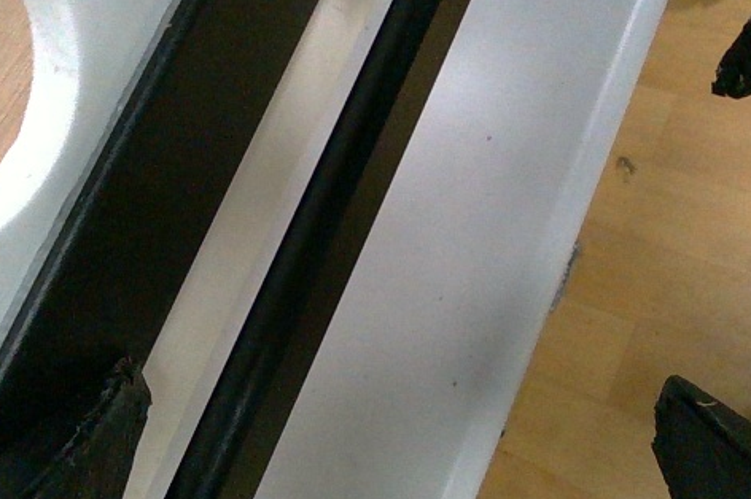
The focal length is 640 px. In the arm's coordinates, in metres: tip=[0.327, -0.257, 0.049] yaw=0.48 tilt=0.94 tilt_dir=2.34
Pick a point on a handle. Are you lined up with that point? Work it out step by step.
Handle: pixel (303, 277)
Where the gripper would land if lowered straight down: (496, 432)
Error right in the image ≈ -0.011 m
Error up in the image ≈ 0.012 m
Image right, in the arm's axes = (cos(yaw), sin(yaw)) = (cos(0.48), sin(0.48)) = (0.887, 0.462)
Image up, in the arm's axes = (-sin(yaw), cos(yaw)) = (-0.462, 0.887)
Move = error right × image right + error up × image up = -0.011 × (0.887, 0.462) + 0.012 × (-0.462, 0.887) = (-0.015, 0.006) m
Target = tip + move = (0.327, -0.257) + (-0.015, 0.006) = (0.312, -0.251) m
Length of the move = √((-0.015)² + 0.006²) = 0.016 m
Lined up (within 0.02 m)? 0.016 < 0.02, so yes
